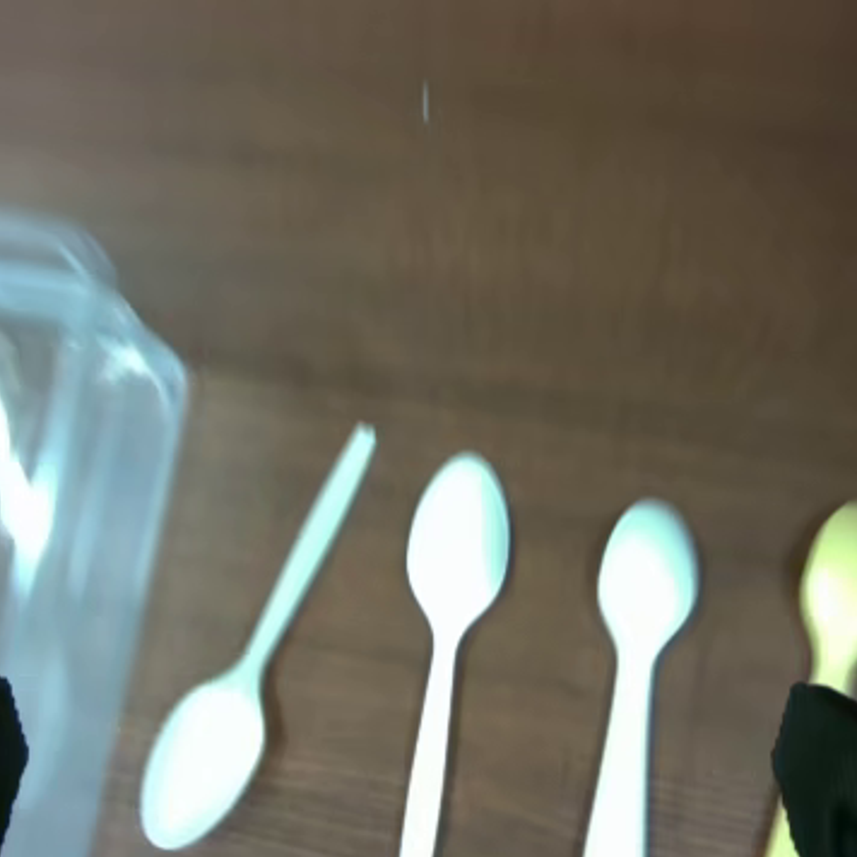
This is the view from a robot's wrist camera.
[request] Which side of the white spoon at (460, 533), right or left in the camera view, faces away from the yellow spoon at (855, 588)?
A. right
B. left
[reply] B
[request] Compared with the yellow spoon at (855, 588), which side edge of the frame is the white spoon at (460, 533) farther from, left or right?
A. left
B. right
[reply] B
